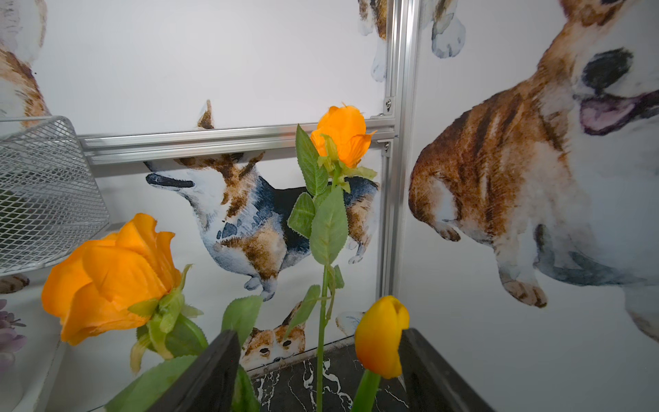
Where along the depth axis is the orange tulip at pixel x=120, y=271, counting from the camera? (Unit: millimetres) Format: JSON

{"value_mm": 135}

Compute the lateral displacement of the orange tulip at pixel x=120, y=271 from the center of the fingertips. (Unit: millimetres) Format: JSON Use signs: + is right.

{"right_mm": -118}

